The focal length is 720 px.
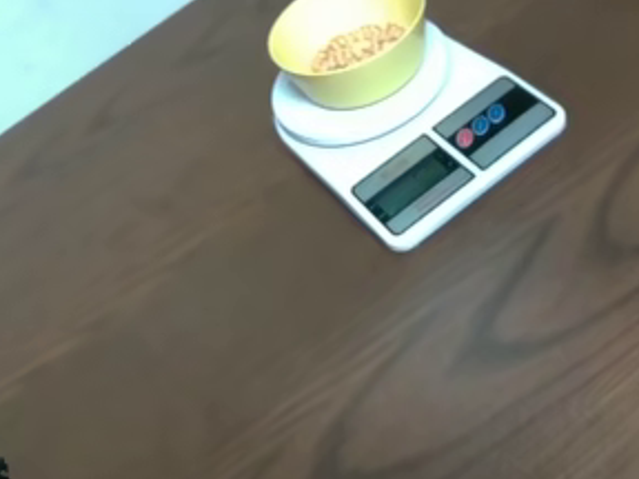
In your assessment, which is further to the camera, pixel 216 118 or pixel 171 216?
pixel 216 118

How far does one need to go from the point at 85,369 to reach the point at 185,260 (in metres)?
0.10

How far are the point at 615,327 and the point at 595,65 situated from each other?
220 millimetres

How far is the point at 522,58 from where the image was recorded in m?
0.55

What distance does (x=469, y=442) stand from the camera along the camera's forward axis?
14.89 inches

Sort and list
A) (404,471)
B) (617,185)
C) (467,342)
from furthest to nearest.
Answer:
(617,185), (467,342), (404,471)

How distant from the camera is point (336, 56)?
1.806 ft

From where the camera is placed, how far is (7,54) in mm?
743

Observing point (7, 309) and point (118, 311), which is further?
point (7, 309)

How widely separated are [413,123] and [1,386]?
1.176 feet

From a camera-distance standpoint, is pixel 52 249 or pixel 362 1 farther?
pixel 52 249

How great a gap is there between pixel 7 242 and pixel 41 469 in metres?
0.25

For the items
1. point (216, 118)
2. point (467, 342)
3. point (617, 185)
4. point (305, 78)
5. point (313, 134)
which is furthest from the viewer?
point (216, 118)

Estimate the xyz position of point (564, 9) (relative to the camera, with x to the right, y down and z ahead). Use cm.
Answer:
(19.7, -18.4, 56.6)

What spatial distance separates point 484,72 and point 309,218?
16.6cm

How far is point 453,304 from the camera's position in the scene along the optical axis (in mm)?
435

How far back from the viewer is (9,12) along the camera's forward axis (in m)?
0.72

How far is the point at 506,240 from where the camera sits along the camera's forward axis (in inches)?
17.69

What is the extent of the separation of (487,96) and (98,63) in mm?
469

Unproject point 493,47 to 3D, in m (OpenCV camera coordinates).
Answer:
(0.140, -0.154, 0.570)

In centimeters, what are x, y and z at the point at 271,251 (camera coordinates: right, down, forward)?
(-3.4, 0.9, 52.1)

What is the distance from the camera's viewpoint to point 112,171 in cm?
66.1

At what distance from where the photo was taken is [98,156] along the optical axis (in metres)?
0.69
